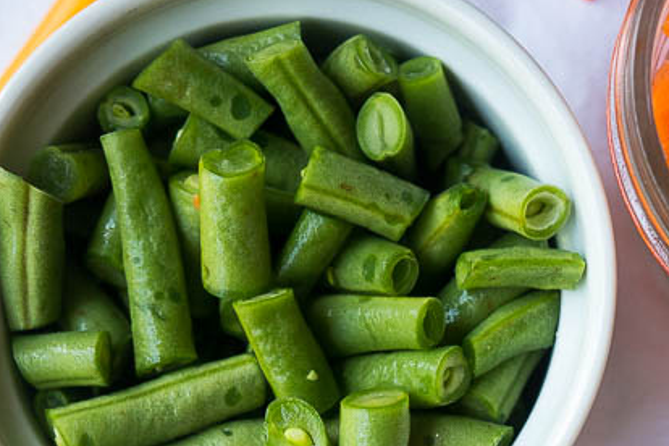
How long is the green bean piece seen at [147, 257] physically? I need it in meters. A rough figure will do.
about 0.03 m
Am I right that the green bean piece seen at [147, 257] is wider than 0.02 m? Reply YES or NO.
NO
